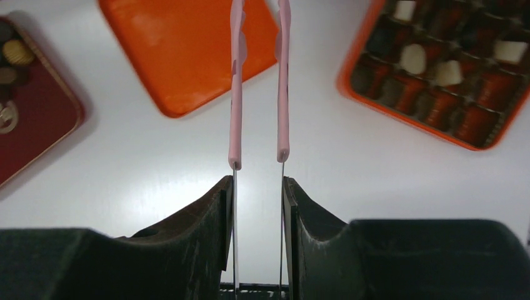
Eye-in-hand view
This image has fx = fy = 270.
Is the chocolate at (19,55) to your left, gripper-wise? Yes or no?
Yes.
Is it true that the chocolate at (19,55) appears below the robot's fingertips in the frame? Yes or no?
No.
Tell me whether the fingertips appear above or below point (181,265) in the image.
Above.
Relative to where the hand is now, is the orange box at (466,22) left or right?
Right.
